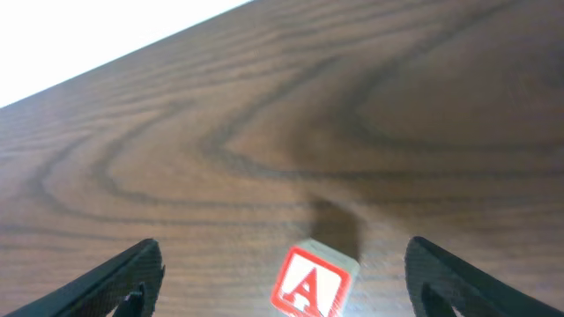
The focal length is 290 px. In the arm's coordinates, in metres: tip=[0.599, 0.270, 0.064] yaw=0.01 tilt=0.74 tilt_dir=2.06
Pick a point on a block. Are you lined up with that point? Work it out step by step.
Block: at (318, 273)
Where the gripper would land if it went straight down: (314, 249)
Gap right in the image ~ 0.003 m
Gap up in the image ~ -0.010 m
Image right, in the arm's axes = (cos(yaw), sin(yaw)) = (cos(0.01), sin(0.01)) = (1.000, 0.010)
Image up, in the arm's axes = (-sin(yaw), cos(yaw)) = (-0.010, 1.000)
Move = gap right * image right + gap up * image up = 0.003 * (1.000, 0.010) + (-0.010) * (-0.010, 1.000) = (0.003, -0.010) m
Goal = tip + move = (0.599, 0.270) + (0.003, -0.010) = (0.602, 0.260) m
Length of the move = sqrt(0.003**2 + (-0.010)**2) = 0.010 m
Lined up (within 0.02 m)? 0.010 < 0.02, so yes
